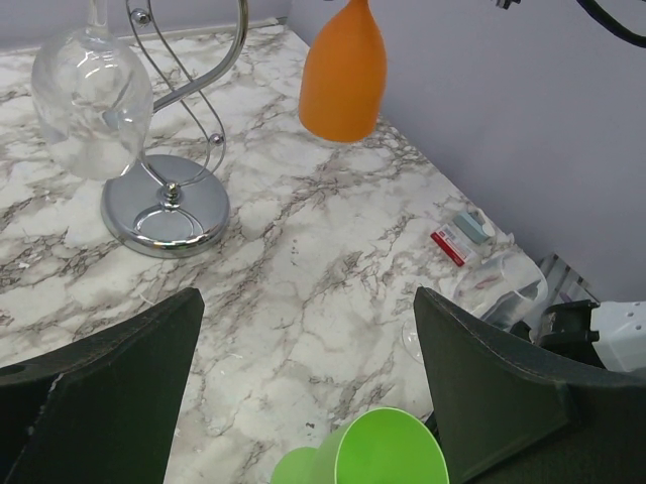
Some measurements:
Verify: point (275, 455) has smaller depth from the camera than point (336, 336). Answer in JSON.
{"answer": true}
What's the distance to point (210, 401) from the camera position? I need it in centimetres. Roughly is fine. Answer in JSON.
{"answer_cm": 39}
How much distance separates the camera from point (288, 378)? I need it in centimetres. Roughly is fine. Answer in JSON.
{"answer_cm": 43}
Between point (436, 129) and point (560, 174), which is nearer the lens? Answer in JSON.
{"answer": "point (560, 174)"}
